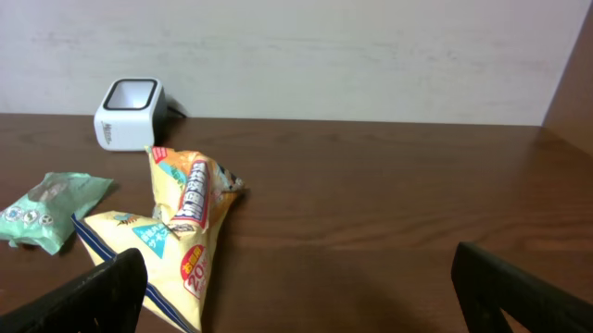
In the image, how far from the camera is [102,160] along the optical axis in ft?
1.490

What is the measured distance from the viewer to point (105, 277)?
0.075 meters

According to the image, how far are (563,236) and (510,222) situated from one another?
0.051 m

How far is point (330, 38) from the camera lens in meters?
0.525

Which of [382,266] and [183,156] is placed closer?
[382,266]

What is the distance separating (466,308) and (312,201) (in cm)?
29.5

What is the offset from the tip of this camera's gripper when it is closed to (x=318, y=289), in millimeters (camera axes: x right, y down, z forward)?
(22, 78, 179)

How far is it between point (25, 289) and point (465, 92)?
696mm

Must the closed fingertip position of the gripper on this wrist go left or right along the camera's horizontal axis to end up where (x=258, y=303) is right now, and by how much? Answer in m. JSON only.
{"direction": "left", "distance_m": 0.031}

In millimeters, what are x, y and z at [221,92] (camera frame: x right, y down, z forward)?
(-138, -139, 576)

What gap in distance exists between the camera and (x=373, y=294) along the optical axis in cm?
26.9

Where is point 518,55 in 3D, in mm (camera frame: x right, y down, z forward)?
(408, -199, 541)

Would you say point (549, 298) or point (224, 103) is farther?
point (224, 103)

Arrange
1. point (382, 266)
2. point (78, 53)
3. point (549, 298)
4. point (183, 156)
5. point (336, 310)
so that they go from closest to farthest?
point (549, 298), point (336, 310), point (382, 266), point (183, 156), point (78, 53)

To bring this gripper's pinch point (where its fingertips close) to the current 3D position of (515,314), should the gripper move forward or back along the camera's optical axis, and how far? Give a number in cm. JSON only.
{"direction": "back", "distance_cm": 2.6}

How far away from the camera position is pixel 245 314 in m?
0.250

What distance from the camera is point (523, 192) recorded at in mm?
407

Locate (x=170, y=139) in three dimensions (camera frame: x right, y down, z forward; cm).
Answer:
(-21.4, -4.5, 51.9)

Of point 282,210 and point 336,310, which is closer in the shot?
point 336,310

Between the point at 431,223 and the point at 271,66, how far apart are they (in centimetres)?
37.8

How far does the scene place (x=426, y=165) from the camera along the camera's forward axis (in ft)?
1.519

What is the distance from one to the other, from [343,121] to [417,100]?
0.148m

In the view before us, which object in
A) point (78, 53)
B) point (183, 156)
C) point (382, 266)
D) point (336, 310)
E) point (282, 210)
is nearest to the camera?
point (336, 310)

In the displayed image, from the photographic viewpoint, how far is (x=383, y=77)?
56.0cm

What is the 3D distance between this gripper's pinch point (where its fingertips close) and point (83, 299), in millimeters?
55

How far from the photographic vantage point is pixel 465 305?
8.9 centimetres

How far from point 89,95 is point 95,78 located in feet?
0.136
